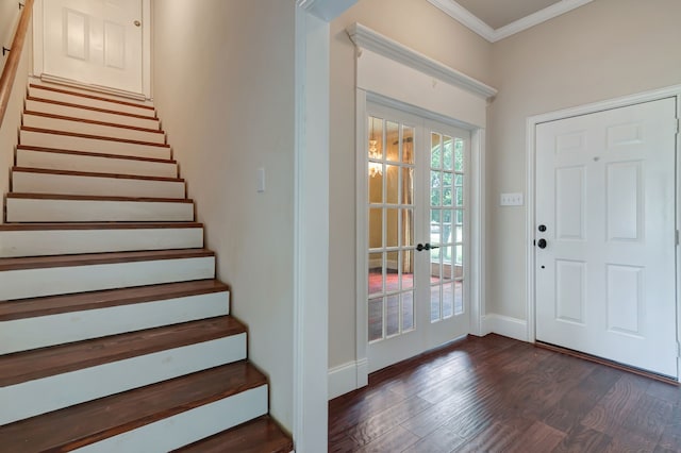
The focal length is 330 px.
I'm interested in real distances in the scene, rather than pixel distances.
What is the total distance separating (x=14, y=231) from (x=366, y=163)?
2.13 metres

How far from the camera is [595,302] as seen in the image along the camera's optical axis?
2.69 m

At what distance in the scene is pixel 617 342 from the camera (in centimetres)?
257

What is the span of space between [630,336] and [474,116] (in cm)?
220

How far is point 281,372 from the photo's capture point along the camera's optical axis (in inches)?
60.4

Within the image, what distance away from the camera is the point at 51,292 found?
172cm

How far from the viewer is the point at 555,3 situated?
110 inches

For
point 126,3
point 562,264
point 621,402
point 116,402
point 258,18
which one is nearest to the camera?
point 116,402

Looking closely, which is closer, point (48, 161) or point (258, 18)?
point (258, 18)

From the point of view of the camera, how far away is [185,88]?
2805 mm

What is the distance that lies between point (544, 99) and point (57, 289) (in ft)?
12.7

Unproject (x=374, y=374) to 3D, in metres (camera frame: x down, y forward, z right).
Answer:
(1.08, 2.38, 0.24)

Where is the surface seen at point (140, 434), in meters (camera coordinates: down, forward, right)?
(0.81, 1.27, -0.78)

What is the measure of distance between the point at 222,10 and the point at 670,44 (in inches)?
123

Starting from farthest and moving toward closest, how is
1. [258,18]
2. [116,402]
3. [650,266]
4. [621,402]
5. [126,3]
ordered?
1. [126,3]
2. [650,266]
3. [621,402]
4. [258,18]
5. [116,402]

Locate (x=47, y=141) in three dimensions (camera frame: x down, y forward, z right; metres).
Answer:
(-0.69, 2.66, -2.39)

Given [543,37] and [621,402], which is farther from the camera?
[543,37]

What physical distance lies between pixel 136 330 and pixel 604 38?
12.8ft

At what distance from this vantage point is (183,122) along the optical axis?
2867mm

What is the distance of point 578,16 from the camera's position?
2.75 meters

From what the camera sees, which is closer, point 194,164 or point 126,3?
point 194,164

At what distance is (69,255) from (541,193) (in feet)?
11.9

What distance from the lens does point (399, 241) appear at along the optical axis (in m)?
2.60
